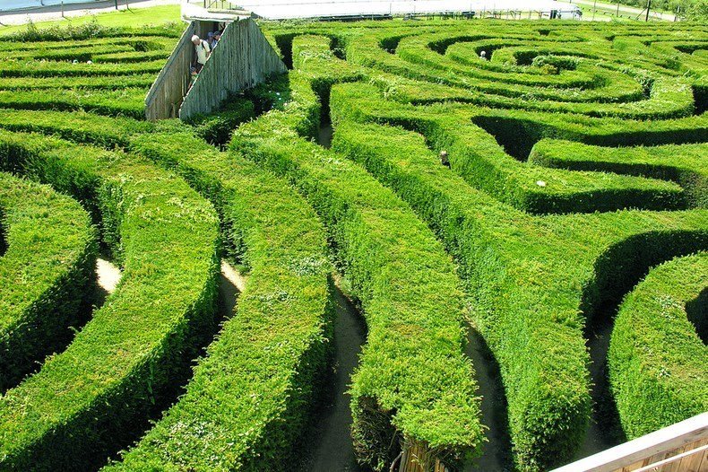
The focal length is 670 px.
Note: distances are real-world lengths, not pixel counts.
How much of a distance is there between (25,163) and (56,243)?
432cm

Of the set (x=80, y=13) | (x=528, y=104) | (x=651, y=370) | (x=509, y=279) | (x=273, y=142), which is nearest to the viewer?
(x=651, y=370)

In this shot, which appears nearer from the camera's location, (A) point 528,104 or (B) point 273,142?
(B) point 273,142

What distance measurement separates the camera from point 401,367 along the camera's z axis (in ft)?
31.1

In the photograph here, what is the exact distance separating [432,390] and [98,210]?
8.94 m

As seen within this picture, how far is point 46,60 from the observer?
2197 centimetres

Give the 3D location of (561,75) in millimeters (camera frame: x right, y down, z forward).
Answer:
(7254, -5593, 23297)

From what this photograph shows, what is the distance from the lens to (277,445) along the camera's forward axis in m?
8.94

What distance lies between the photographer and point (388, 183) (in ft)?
50.9

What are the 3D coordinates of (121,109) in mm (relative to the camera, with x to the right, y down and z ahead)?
(-6173, -3342, 17688)

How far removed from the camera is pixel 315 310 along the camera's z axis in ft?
34.3

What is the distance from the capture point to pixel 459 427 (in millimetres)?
8539

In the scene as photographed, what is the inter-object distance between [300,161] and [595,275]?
698cm

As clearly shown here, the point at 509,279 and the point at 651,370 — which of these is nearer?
the point at 651,370

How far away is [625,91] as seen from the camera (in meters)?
21.6

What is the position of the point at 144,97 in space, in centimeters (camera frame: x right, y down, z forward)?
(-581, -384, 1850)

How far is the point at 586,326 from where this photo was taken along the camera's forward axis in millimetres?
12672

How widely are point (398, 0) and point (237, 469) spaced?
119 ft

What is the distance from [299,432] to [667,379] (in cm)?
538

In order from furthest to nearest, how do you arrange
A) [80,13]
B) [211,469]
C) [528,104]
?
1. [80,13]
2. [528,104]
3. [211,469]

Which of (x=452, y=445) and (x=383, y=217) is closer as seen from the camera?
(x=452, y=445)

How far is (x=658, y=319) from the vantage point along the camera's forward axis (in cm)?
1081

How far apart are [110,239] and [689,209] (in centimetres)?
1289
